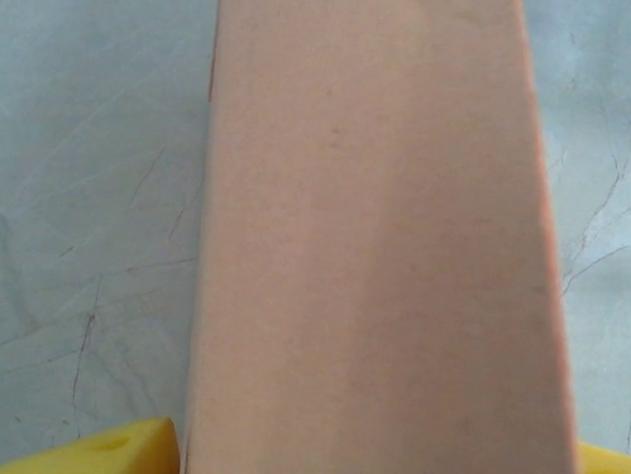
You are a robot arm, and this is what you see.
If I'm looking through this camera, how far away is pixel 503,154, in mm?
Looks like 63 mm.
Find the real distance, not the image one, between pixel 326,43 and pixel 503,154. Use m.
~0.028 m
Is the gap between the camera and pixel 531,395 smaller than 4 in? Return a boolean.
True
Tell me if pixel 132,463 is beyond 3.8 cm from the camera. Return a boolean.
True
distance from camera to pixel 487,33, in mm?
About 69 mm.
